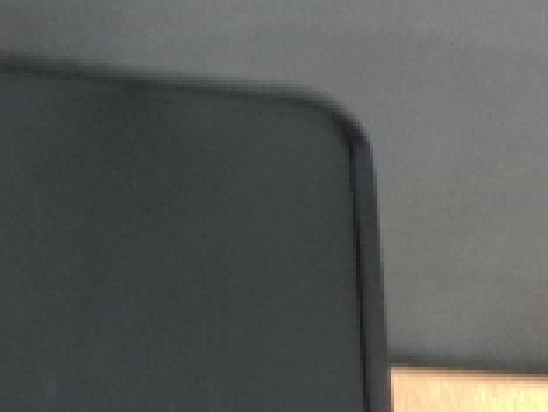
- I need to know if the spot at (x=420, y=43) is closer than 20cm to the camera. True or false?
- false
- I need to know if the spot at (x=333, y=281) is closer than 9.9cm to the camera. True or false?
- false
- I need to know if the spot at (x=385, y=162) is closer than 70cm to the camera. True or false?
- true
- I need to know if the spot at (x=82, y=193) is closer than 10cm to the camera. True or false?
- false
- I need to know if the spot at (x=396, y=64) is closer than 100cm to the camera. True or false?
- true
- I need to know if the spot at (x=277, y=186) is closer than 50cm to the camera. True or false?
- true
